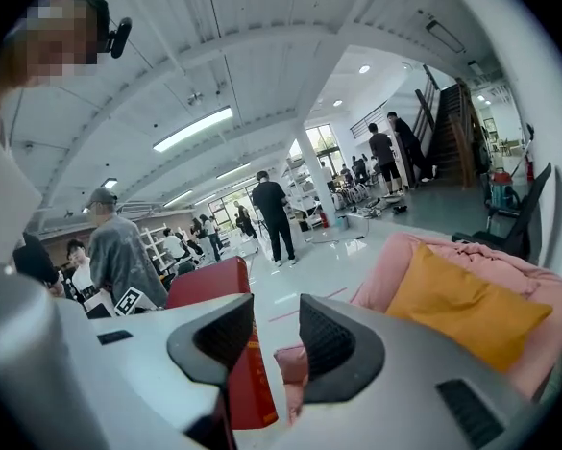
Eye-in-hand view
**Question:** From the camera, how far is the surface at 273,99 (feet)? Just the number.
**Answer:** 7.2

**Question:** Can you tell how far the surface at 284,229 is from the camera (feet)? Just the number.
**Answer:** 8.1

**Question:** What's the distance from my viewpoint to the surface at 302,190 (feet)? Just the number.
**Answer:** 12.9

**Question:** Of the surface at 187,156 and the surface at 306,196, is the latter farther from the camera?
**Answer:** Yes

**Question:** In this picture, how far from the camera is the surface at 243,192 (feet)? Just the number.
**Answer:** 14.7

